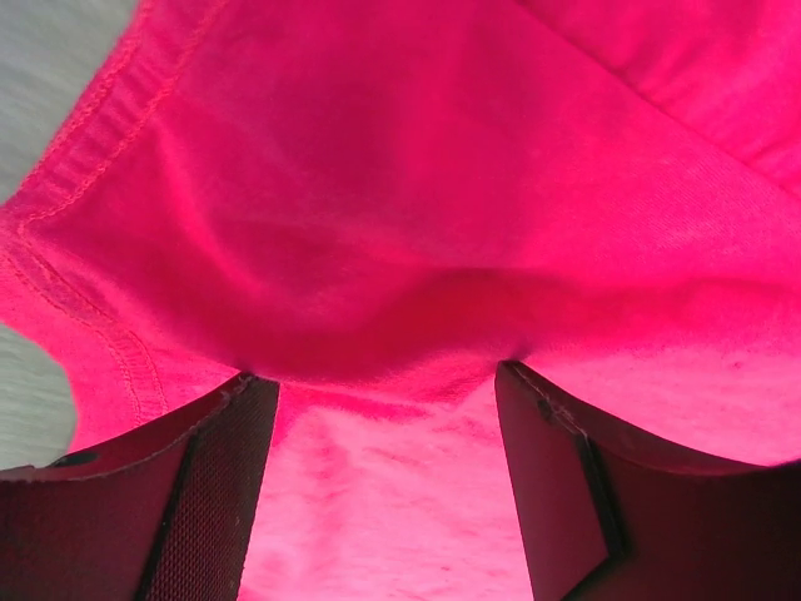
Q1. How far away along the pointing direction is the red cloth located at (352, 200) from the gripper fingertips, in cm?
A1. 0.6 cm

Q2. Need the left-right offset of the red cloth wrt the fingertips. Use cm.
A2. 0.8 cm left

